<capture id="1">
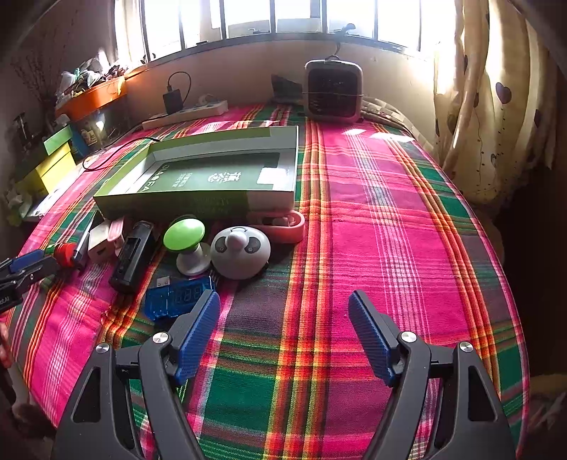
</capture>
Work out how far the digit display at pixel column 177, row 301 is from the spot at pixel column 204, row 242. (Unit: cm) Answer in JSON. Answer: {"estimate_cm": 6.5}
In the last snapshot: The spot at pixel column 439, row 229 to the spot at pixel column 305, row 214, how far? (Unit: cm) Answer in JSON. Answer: {"estimate_cm": 14.0}
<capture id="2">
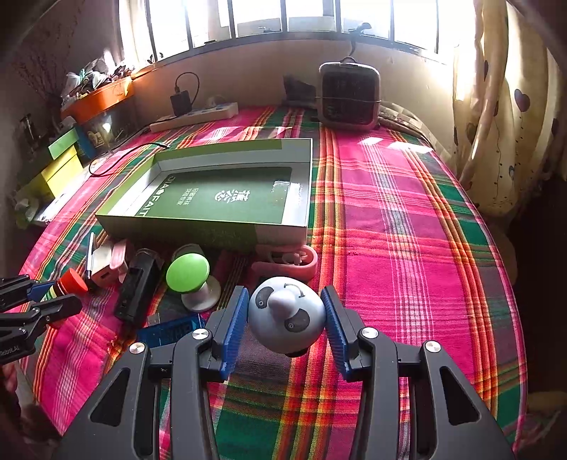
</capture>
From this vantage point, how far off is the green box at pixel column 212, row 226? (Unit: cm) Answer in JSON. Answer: {"estimate_cm": 16.7}
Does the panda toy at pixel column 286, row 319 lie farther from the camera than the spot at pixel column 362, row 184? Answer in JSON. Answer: {"estimate": false}
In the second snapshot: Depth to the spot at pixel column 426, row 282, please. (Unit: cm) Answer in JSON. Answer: {"estimate_cm": 15.0}
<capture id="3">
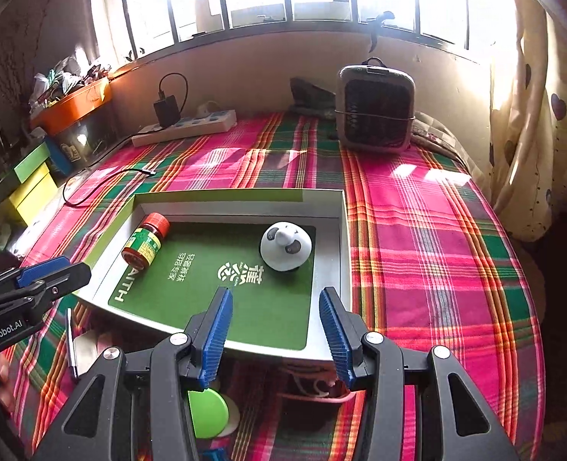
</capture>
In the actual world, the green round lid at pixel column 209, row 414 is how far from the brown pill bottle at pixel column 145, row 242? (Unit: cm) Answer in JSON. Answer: {"estimate_cm": 16.1}
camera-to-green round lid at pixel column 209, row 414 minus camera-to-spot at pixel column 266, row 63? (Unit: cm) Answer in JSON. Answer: {"estimate_cm": -32.3}
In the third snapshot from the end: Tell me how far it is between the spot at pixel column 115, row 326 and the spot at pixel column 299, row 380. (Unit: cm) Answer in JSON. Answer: {"estimate_cm": 14.3}
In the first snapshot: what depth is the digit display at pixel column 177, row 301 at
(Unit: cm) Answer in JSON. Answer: {"estimate_cm": 13.0}
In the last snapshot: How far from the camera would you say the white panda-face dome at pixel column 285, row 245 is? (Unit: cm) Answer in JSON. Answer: {"estimate_cm": 18.9}
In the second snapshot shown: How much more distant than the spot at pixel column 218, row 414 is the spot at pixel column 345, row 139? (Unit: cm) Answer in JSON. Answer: {"estimate_cm": 23.5}
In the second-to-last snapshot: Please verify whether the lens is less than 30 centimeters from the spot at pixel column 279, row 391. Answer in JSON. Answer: {"estimate": true}
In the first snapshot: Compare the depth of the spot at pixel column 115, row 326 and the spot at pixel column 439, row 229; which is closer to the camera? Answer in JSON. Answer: {"estimate": "spot at pixel column 115, row 326"}
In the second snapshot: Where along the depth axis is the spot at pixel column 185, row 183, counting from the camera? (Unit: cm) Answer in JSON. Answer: {"estimate_cm": 26.7}
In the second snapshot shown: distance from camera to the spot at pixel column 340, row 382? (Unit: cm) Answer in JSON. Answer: {"estimate_cm": 11.0}
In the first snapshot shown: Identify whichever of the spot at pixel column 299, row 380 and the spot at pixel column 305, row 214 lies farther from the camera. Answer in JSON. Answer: {"estimate": "spot at pixel column 305, row 214"}
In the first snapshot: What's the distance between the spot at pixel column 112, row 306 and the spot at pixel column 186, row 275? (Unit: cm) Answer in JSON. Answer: {"estimate_cm": 7.7}
